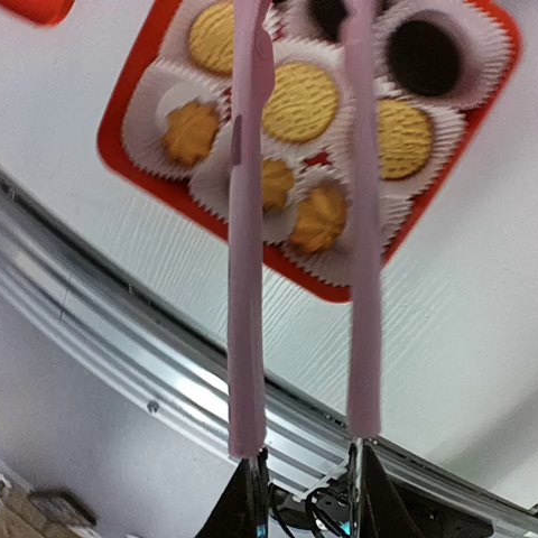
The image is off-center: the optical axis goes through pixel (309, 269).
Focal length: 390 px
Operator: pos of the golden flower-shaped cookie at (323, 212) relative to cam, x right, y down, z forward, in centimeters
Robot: 0.8, -3.3, 21.8
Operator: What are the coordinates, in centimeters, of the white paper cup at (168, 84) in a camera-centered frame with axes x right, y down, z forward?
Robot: -8.7, -11.5, 21.0
